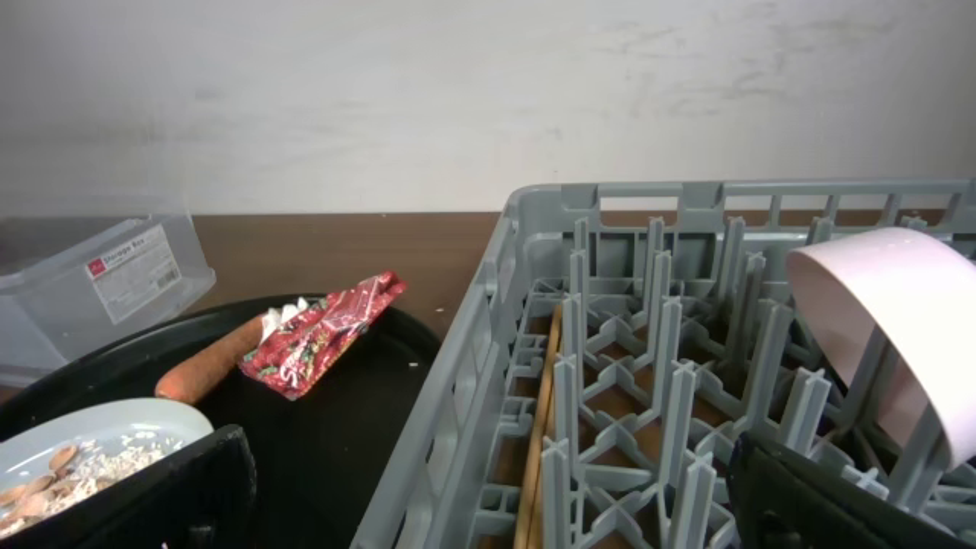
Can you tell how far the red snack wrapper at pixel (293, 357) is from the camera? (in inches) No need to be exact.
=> I'd say 15 in.
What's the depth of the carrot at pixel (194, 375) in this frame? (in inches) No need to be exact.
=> It's roughly 14 in from the lens.
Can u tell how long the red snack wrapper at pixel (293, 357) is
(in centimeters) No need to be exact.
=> I make the red snack wrapper at pixel (293, 357) about 12 cm.
